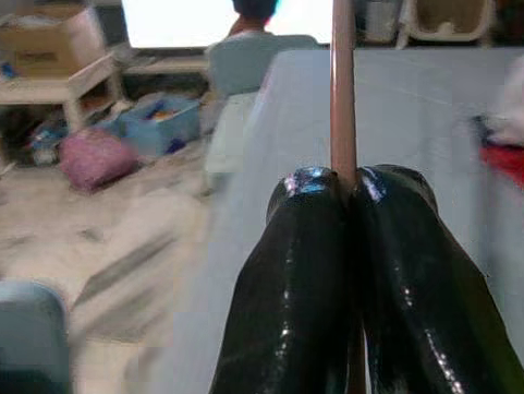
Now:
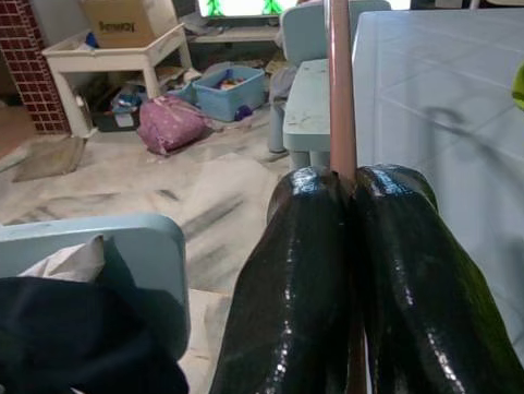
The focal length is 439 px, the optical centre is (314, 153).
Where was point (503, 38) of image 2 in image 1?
[408, 83]
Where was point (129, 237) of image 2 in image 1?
out of view
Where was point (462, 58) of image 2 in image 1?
[365, 105]
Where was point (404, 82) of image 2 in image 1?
[302, 133]
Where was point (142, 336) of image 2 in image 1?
out of view
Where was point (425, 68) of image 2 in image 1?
[326, 116]
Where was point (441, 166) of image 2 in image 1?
hidden
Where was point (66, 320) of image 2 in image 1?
out of view
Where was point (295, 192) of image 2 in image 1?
on the gripper
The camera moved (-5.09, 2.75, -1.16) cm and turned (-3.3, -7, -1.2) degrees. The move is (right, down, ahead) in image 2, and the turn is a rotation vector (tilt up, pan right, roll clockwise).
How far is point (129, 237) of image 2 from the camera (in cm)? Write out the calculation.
In image 1: out of view, so can't triangulate
Depth ≈ 43.5 cm
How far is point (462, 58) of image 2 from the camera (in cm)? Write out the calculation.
In image 1: (365, 105)
Lens distortion: small
Corrected for the turn = (365, 105) rotated by (3.3, 7, 1.2) degrees = (422, 80)
Disparity in x = 422 − 462 = -40 px
Pixels from centre = 422 − 314 = 108 px
Depth = (focal length × move right − pixels from centre × move ahead) / disparity = (439 × (-5.09) − 108 × (-1.16)) / (-40) = (-2234.51 − (-125.28)) / (-40) = -2109.23 / (-40) = 52.7 cm
